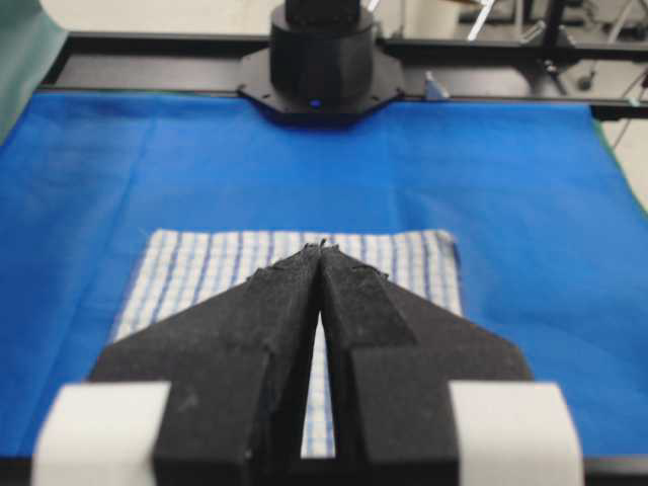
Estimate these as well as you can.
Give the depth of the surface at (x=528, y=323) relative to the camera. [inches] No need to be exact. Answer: 4 inches.
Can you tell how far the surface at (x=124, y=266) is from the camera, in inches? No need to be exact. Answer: 14 inches.
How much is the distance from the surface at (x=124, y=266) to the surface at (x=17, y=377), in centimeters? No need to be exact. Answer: 27 centimeters.
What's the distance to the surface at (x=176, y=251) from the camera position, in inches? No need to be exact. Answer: 14 inches.
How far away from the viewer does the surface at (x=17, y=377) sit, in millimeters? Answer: 90 millimeters.
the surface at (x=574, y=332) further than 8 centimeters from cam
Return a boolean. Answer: True
